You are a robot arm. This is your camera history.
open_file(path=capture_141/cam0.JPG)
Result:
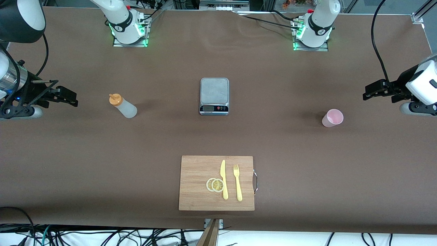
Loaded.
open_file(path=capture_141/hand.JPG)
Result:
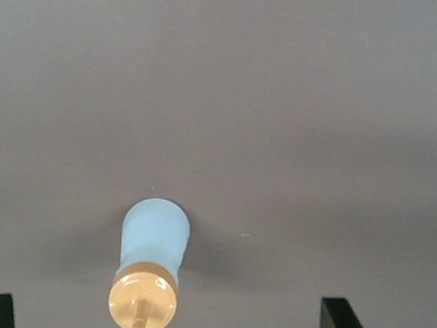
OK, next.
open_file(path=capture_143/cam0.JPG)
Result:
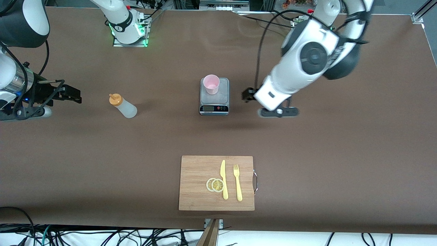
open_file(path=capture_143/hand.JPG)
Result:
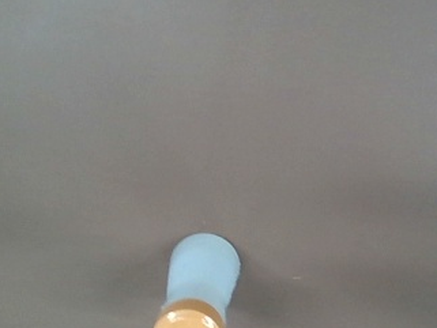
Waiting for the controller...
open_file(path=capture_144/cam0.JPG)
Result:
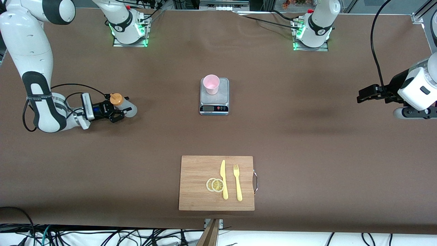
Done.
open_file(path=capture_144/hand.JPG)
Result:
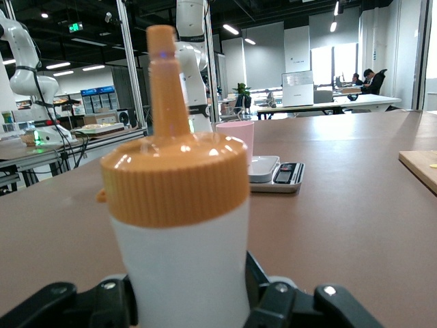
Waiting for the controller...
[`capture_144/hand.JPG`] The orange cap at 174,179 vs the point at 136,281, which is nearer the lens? orange cap at 174,179
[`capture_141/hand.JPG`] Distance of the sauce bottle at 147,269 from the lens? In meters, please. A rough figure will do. 0.41
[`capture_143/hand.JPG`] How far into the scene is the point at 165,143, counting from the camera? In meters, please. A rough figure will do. 0.52
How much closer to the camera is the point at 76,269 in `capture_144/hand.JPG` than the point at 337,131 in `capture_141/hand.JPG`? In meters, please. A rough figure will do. 0.23
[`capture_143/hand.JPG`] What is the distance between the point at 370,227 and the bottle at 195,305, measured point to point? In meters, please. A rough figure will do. 0.21
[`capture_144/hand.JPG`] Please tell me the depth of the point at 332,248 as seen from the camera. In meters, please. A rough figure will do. 0.30
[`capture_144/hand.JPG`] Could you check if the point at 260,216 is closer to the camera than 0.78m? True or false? true
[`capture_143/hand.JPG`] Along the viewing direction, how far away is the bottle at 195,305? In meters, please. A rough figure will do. 0.39
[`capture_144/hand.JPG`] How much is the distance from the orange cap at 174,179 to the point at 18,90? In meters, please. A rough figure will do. 1.73
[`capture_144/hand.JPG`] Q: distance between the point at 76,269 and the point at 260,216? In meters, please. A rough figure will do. 0.25
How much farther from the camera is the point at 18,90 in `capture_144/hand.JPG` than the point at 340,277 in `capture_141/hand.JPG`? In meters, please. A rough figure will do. 0.82
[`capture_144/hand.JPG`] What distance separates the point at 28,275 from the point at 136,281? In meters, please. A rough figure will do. 0.28
